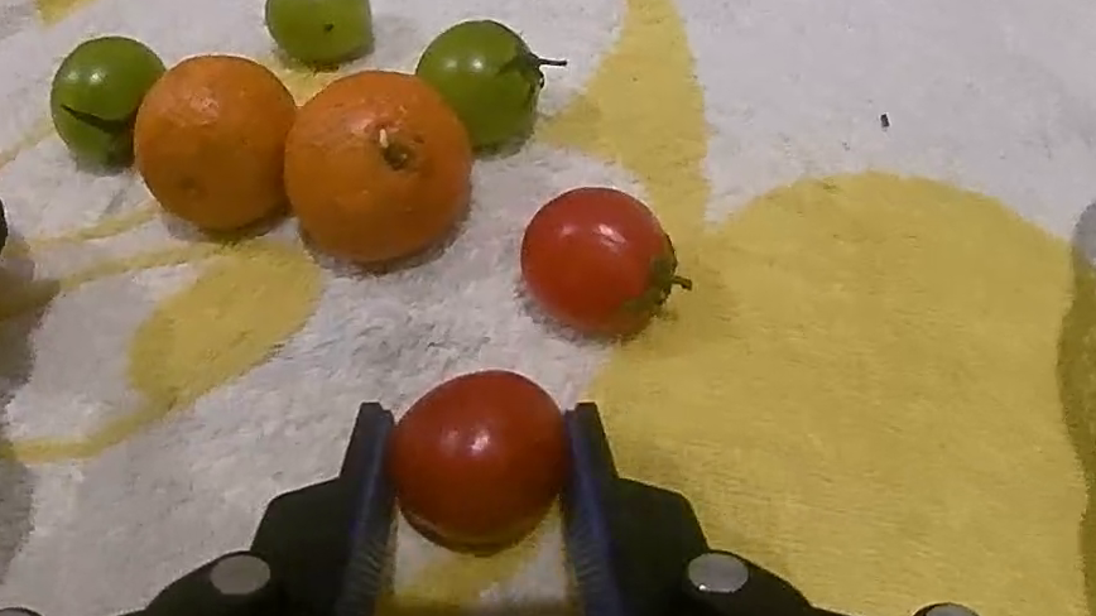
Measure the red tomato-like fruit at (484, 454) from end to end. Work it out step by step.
Actual span ≈ 2.9 cm
Endpoints: (414, 525), (546, 393)
Apparent span = sqrt((546 - 414)^2 + (525 - 393)^2) = 187 px
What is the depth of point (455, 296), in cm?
15.7
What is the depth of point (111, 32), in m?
0.236
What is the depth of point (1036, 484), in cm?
10.9
